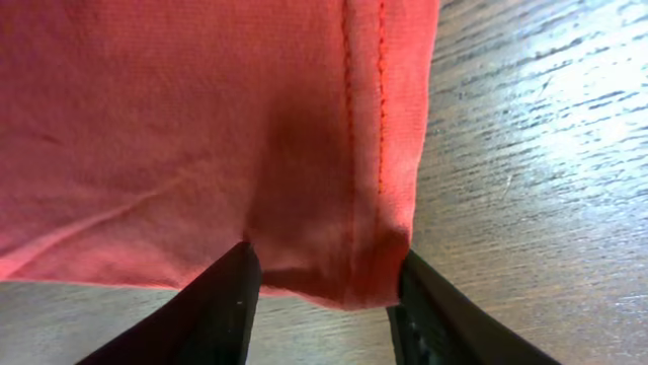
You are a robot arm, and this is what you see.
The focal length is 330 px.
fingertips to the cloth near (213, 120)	6 cm
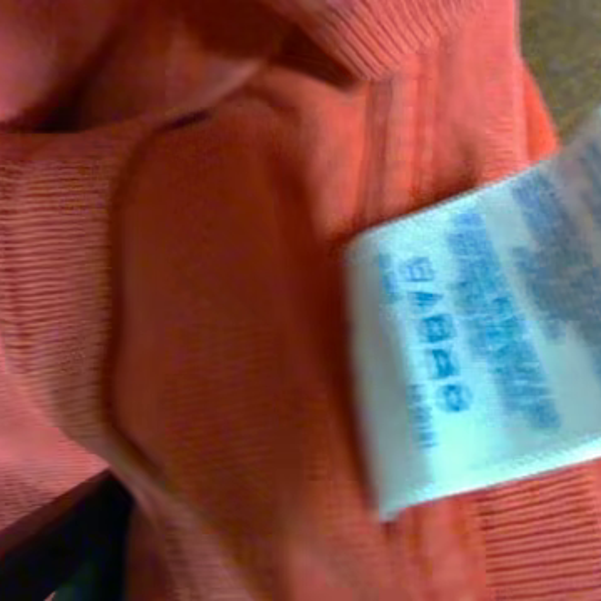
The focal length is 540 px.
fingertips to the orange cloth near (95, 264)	6 cm
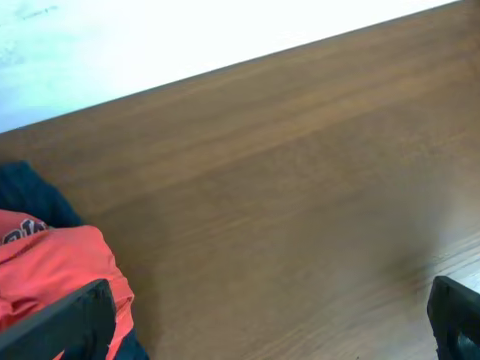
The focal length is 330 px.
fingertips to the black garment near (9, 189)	41 cm
